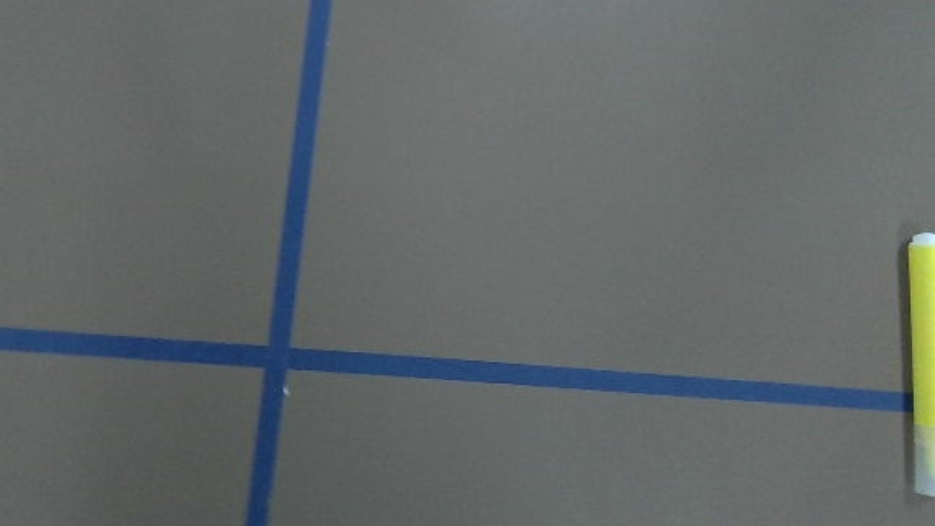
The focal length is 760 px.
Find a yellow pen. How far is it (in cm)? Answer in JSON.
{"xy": [924, 364], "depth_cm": 40.2}
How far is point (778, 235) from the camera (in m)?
0.397
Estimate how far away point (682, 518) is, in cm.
37.8
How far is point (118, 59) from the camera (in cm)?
35.1
